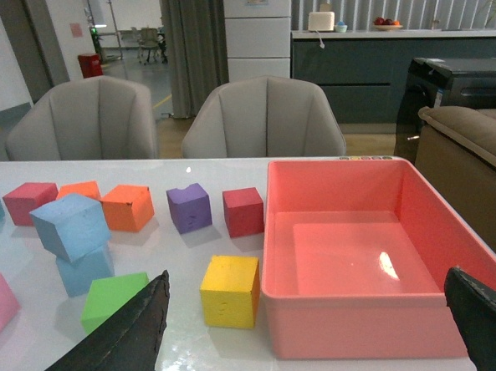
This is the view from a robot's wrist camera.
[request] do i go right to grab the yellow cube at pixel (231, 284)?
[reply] No
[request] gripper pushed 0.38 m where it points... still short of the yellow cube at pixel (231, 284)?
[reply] No
